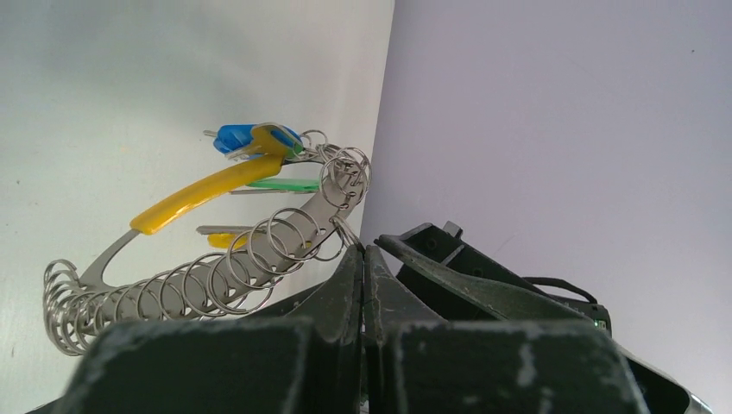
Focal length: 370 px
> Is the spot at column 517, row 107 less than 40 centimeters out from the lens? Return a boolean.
False
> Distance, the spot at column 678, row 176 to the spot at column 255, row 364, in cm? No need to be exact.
approx 85 centimeters
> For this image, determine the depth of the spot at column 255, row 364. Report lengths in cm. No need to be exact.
The depth is 3 centimeters.
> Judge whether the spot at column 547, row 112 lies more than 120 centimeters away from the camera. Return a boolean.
False
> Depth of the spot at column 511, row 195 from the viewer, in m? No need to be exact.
0.75 meters from the camera.
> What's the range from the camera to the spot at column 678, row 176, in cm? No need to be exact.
That's 67 centimeters.
